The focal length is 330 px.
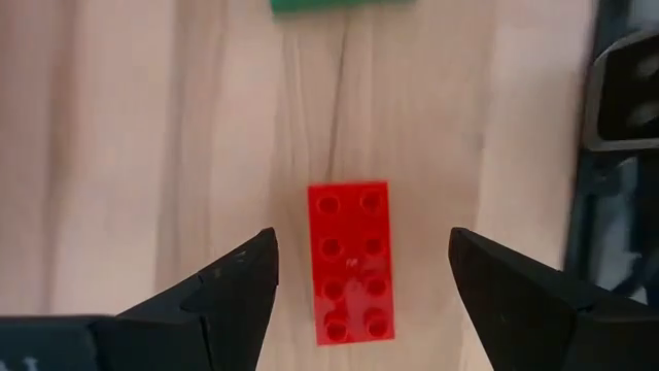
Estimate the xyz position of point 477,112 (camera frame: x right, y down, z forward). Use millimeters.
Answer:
(64, -34, 148)

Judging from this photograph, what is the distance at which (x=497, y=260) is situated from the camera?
0.258 feet

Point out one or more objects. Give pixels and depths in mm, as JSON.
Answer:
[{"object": "red eight-stud block", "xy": [350, 262], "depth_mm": 124}]

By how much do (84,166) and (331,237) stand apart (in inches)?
4.24

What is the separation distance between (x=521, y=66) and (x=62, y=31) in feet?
0.643

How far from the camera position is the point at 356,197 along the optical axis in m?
0.124

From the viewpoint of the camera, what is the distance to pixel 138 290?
142 millimetres

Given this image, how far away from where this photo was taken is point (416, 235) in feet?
0.489

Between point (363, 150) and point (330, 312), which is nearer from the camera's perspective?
point (330, 312)

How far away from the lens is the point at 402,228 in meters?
0.148

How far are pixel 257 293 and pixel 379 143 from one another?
86mm

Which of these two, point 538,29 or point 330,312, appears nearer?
point 330,312

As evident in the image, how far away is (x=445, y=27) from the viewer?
0.145 meters

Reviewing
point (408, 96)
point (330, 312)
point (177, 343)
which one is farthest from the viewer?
point (408, 96)

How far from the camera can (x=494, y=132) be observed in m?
0.149

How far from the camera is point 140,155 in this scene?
140mm

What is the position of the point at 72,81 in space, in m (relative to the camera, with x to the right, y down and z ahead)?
(-0.107, -0.044, 0.136)

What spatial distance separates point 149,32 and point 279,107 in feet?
0.202
